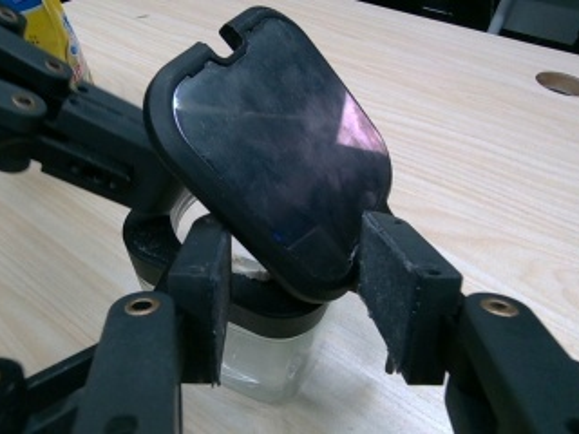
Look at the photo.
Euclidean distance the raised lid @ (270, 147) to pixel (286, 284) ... 4 centimetres
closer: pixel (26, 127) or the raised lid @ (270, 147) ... pixel (26, 127)
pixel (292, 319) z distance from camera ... 12 centimetres
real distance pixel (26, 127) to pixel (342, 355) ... 16 centimetres
